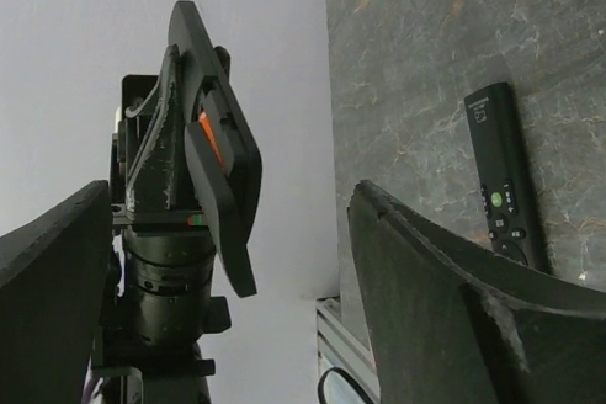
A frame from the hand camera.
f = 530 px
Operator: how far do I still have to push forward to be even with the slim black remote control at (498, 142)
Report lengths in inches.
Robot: about 4.8in
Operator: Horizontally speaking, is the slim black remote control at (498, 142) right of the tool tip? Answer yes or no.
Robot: yes
